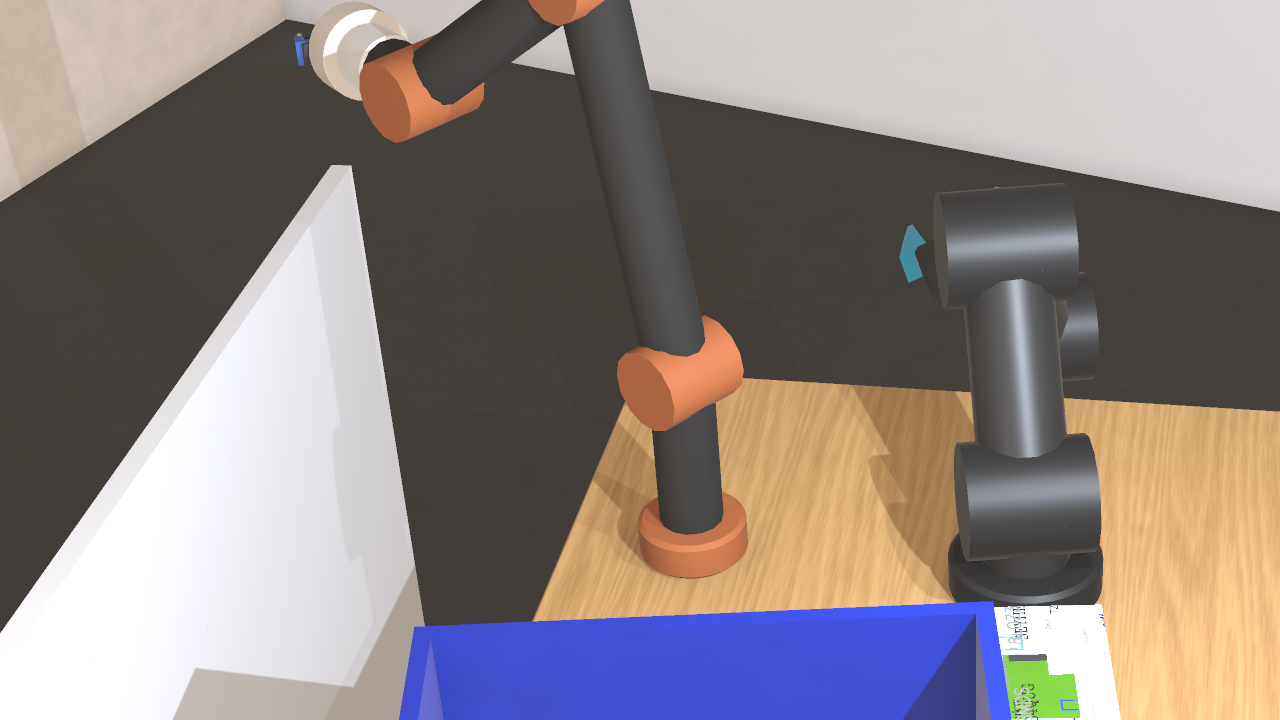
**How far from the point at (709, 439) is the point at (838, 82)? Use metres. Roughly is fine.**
2.5 m

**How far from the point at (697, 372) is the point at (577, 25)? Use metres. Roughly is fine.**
0.3 m

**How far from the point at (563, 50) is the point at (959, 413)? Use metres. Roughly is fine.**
2.6 m

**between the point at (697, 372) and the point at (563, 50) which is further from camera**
the point at (563, 50)

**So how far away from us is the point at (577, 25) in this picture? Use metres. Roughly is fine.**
1.8 m

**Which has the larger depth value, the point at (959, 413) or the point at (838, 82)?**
the point at (838, 82)

